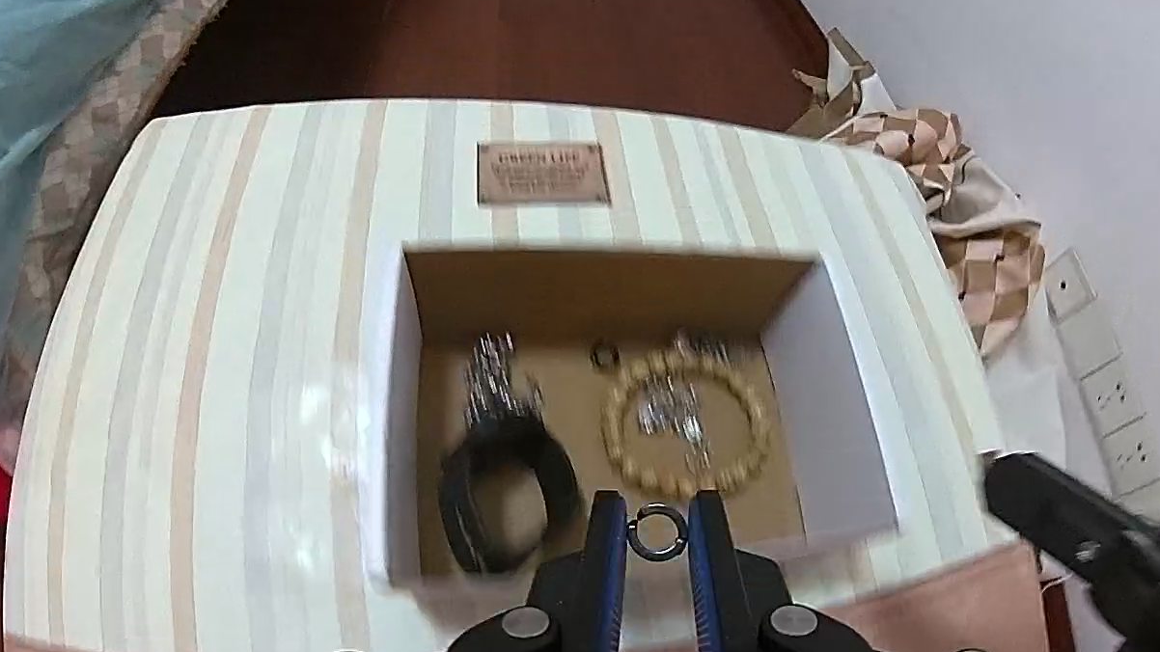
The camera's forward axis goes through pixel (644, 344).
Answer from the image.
Operator: How is the brown label positioned relative to the camera? Give its x, y, z in centimeters, where the axes are x right, y down, z forward.
Robot: (-7.9, -10.3, 31.7)
